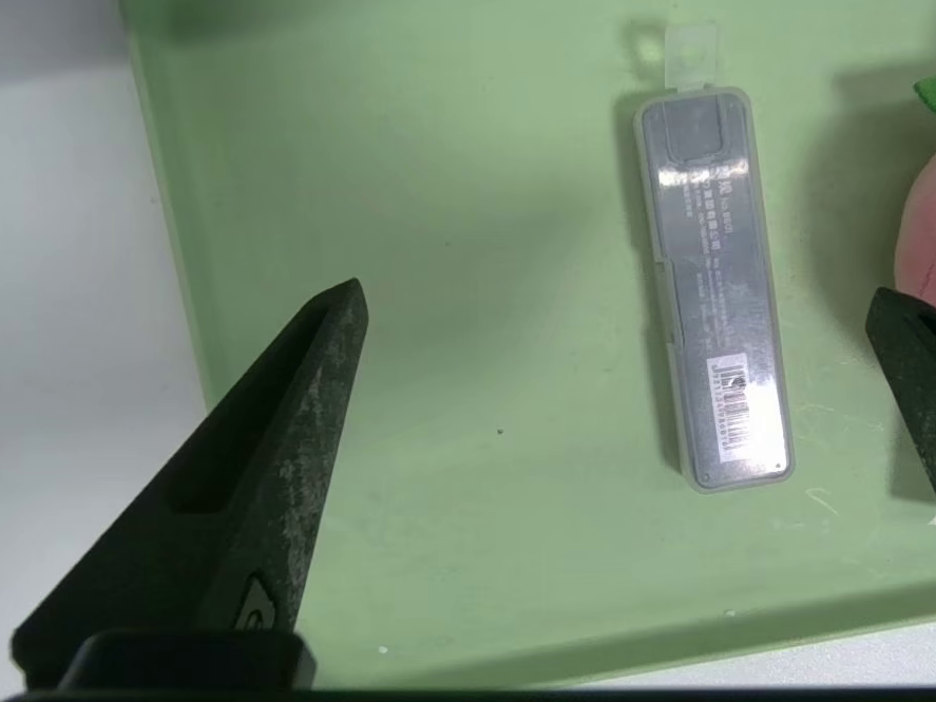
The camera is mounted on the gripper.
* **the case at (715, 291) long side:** 13 centimeters
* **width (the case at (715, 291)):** 4 centimeters
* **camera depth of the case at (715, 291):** 21 centimeters
